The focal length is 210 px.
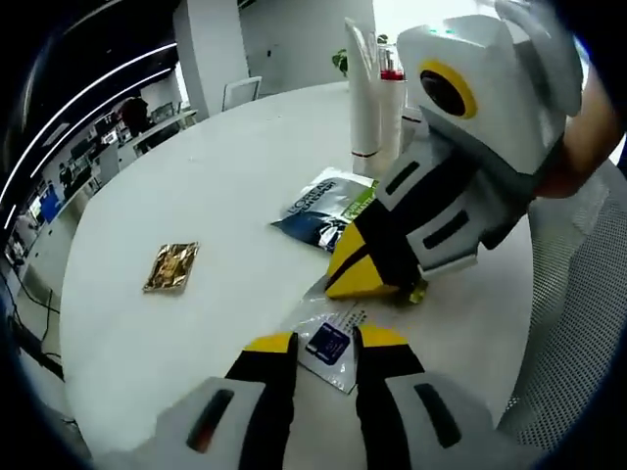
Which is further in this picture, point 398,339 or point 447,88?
point 398,339

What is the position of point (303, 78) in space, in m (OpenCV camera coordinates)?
(-0.211, -2.218, 2.343)

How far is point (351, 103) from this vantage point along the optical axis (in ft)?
0.600

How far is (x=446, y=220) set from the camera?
0.089 m

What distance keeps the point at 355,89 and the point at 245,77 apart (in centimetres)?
307.4

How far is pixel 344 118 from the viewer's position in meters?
0.438

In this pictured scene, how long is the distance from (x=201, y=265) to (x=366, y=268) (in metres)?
0.153

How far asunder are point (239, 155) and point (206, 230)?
19.8cm

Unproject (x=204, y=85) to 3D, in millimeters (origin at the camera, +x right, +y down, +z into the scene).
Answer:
(-1416, -1849, 1784)

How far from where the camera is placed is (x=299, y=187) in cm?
24.3

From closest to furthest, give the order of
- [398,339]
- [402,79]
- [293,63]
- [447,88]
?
1. [447,88]
2. [398,339]
3. [402,79]
4. [293,63]

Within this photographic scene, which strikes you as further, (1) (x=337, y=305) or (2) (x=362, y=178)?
(2) (x=362, y=178)

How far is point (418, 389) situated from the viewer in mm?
47

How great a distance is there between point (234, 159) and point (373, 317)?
338 mm

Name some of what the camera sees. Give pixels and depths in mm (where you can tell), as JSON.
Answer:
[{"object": "red band", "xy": [392, 75]}, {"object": "round white table", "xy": [226, 196], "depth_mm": 251}, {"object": "white tube", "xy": [363, 98], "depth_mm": 171}, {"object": "gold foil sachet", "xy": [172, 266], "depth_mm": 175}, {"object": "small clear sachet", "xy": [328, 336]}]

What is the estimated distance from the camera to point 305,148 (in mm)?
325

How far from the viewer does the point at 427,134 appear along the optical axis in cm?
10.5

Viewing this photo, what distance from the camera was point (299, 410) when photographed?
90mm
